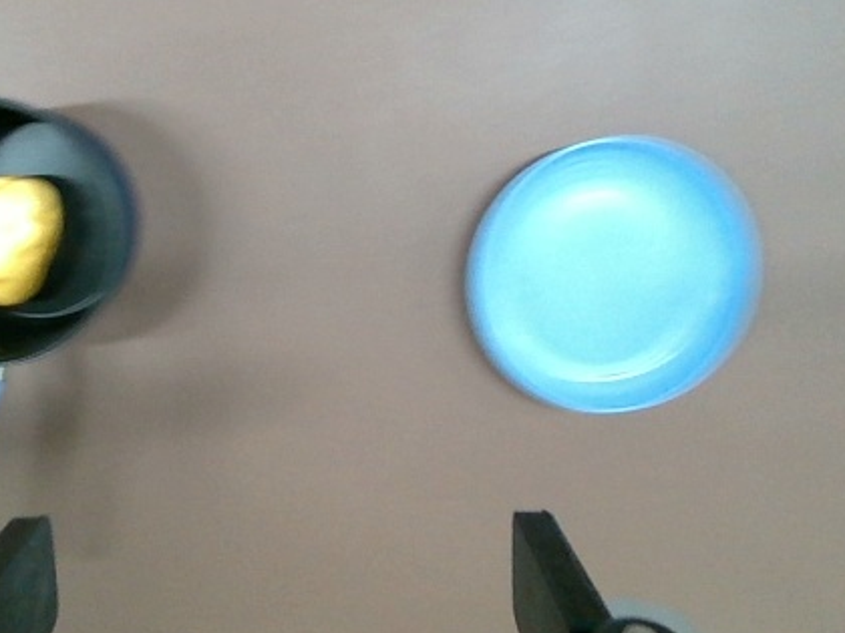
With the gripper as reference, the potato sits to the left.
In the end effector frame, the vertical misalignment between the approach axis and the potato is 3 cm up.
